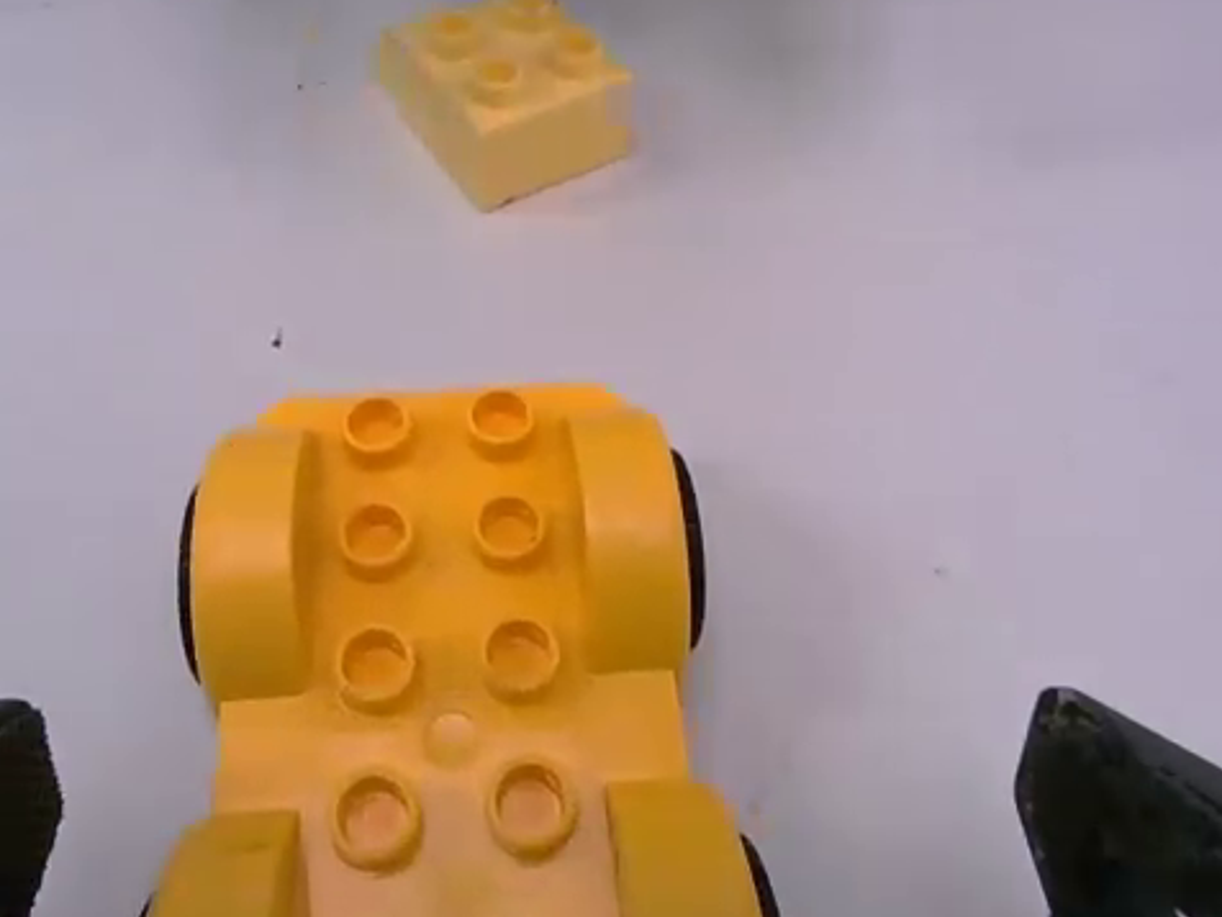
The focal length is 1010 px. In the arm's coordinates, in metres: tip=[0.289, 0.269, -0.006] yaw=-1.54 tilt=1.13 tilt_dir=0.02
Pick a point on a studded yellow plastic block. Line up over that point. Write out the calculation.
Studded yellow plastic block: at (509, 88)
Where the gripper would land: (532, 790)
Offset right in the picture ≈ -0.004 m
Offset up in the picture ≈ 0.122 m
Picture right, in the arm's axes = (cos(yaw), sin(yaw)) = (cos(-1.54), sin(-1.54)) = (0.031, -1.000)
Picture up, in the arm's axes = (-sin(yaw), cos(yaw)) = (1.000, 0.031)
Move = offset right × picture right + offset up × picture up = -0.004 × (0.031, -1.000) + 0.122 × (1.000, 0.031) = (0.122, 0.008) m
New position = tip + move = (0.289, 0.269) + (0.122, 0.008) = (0.411, 0.277) m
Length of the move = √(0.122² + 0.008²) = 0.122 m
Lined up before moving (within 0.02 m)? 0.122 ≥ 0.02, so no
